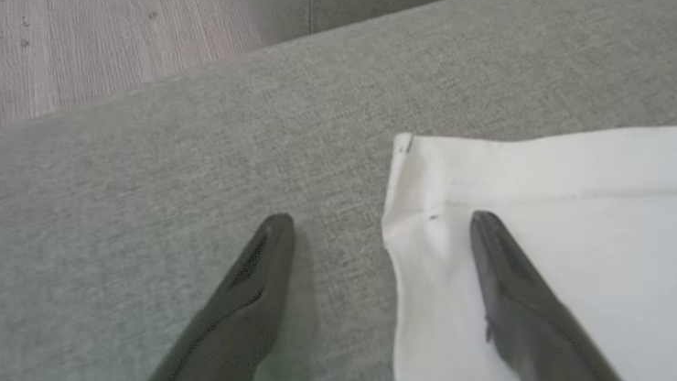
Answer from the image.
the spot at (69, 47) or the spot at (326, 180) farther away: spot at (69, 47)
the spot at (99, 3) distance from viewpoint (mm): 603
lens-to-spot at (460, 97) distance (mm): 121
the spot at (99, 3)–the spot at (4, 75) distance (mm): 146
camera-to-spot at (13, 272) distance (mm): 109
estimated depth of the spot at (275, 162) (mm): 116
